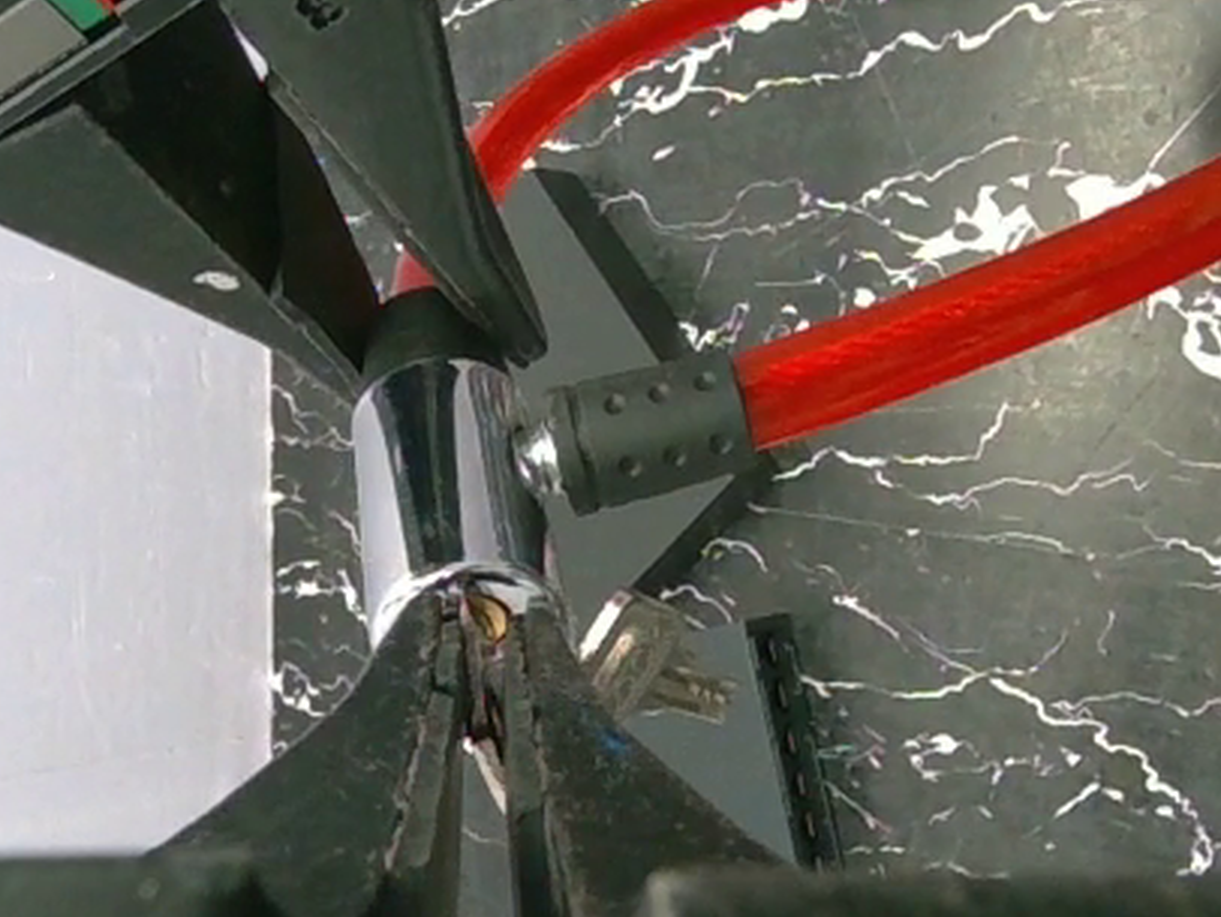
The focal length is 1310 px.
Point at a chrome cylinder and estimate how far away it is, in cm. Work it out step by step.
Position in the image: (452, 521)
Edge pixels: (359, 508), (518, 475)
Size in the image = √((518 - 359)² + (508 - 475)²) = 162 px
True size ≈ 2.1 cm
Depth = focal length · true size / size in the image = 1310 · 2.1 / 162 = 17.0 cm
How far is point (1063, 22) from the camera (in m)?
0.378
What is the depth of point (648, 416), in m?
0.165
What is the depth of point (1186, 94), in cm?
35.3
